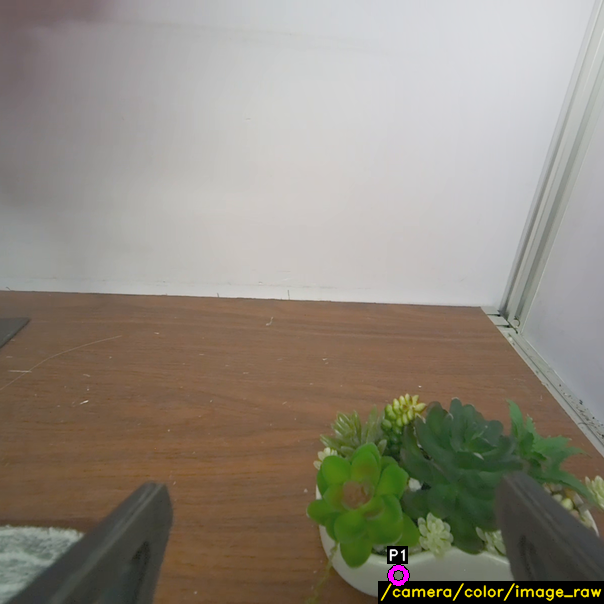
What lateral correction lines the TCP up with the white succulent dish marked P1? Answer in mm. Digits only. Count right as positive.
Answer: 41
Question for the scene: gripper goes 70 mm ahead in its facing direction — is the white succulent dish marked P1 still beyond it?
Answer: No.
